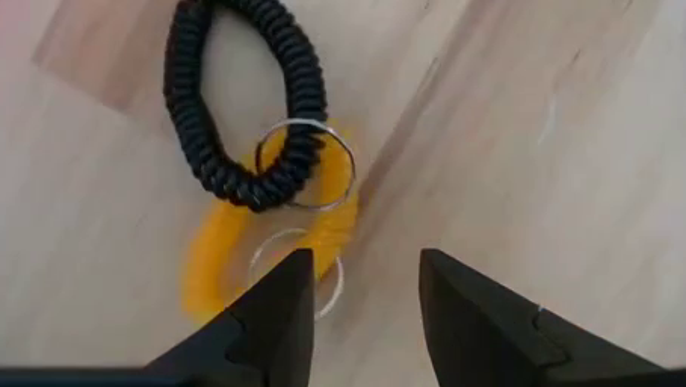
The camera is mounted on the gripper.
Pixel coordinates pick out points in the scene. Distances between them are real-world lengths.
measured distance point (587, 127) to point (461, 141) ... 36 millimetres
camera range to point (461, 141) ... 136 millimetres
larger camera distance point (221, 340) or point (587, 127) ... point (587, 127)
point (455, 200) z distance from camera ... 137 millimetres
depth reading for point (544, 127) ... 137 millimetres
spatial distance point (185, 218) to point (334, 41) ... 63 millimetres
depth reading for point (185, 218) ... 132 millimetres
